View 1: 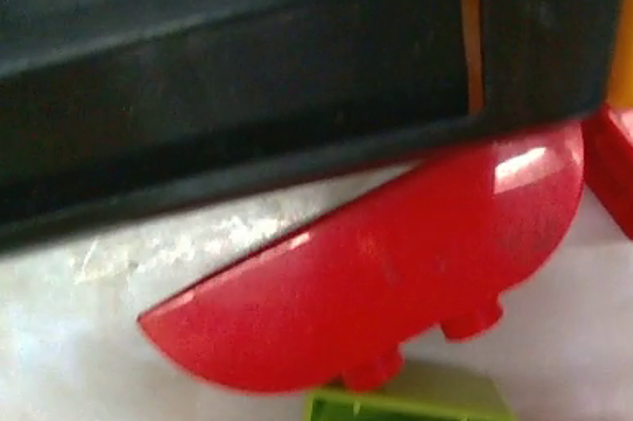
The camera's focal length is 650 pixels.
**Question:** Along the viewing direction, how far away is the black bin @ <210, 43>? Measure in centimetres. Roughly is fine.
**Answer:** Around 6 centimeters.

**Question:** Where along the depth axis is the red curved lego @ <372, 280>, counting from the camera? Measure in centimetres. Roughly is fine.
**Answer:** Around 8 centimeters.

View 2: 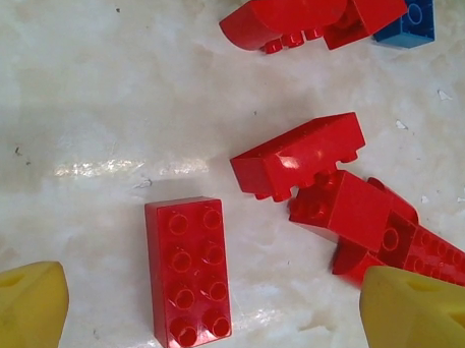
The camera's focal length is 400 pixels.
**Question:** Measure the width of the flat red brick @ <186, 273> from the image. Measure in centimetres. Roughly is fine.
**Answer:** Around 3 centimeters.

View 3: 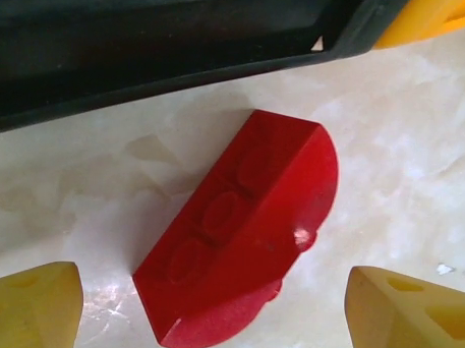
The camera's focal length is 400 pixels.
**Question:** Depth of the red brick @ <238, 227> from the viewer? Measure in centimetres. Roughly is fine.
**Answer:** Around 10 centimeters.

